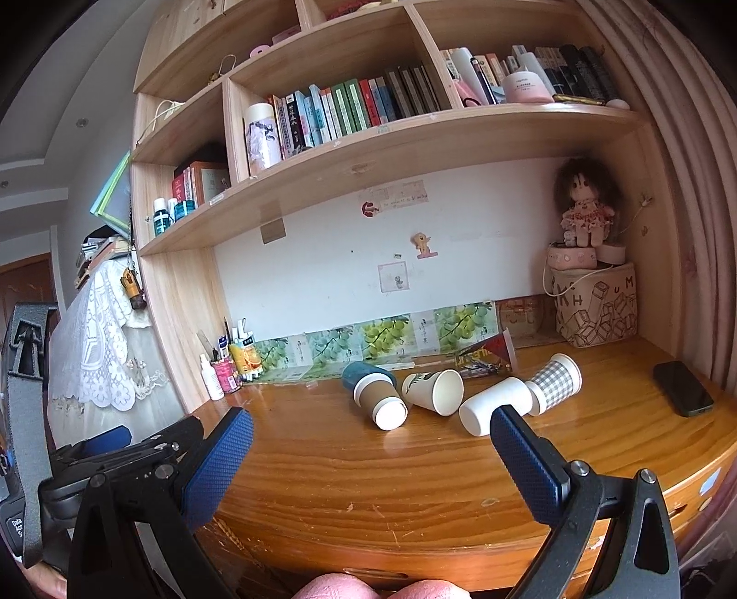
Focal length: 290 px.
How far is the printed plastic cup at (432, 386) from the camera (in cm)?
43.5
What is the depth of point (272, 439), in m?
0.457
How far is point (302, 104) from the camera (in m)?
0.473
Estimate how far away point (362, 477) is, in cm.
32.9
